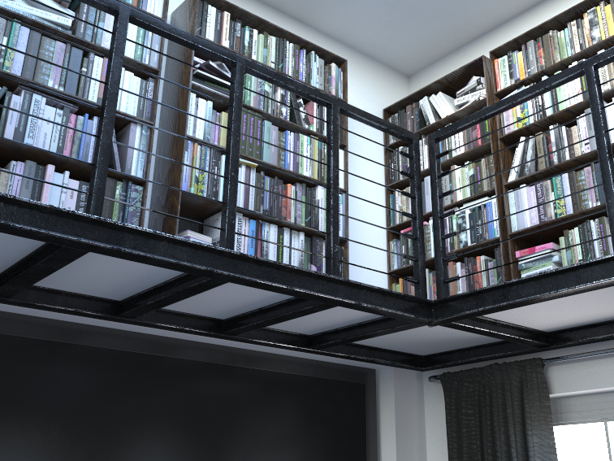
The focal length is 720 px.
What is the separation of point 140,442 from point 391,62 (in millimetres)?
3013

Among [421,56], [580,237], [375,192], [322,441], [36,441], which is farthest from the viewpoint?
[421,56]

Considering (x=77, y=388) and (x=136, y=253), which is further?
(x=77, y=388)

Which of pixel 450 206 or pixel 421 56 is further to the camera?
pixel 421 56

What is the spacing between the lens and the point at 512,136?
395 centimetres

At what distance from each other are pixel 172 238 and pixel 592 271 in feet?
5.02

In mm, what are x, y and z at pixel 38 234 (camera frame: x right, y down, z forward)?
(-802, 11, 2181)

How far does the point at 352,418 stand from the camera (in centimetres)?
414

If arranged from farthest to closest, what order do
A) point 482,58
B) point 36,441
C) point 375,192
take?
point 375,192 > point 482,58 > point 36,441

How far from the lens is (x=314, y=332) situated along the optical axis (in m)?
3.77

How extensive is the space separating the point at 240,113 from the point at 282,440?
184cm

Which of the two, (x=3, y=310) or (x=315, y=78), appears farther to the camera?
(x=315, y=78)

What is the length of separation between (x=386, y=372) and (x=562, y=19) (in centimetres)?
225

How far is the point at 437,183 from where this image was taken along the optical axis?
11.1 feet

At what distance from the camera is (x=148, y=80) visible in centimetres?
339

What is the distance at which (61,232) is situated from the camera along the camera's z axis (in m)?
2.23

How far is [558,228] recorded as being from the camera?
3.67 metres

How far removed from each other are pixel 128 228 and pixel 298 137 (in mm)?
1690

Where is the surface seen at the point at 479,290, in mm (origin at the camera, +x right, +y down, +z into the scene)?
(723, 251, 3009)

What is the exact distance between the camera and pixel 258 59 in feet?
12.7

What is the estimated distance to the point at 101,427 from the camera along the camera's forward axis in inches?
127

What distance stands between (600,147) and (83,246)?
192 centimetres

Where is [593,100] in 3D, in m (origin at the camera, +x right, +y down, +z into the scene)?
(1.13, -0.51, 2.79)
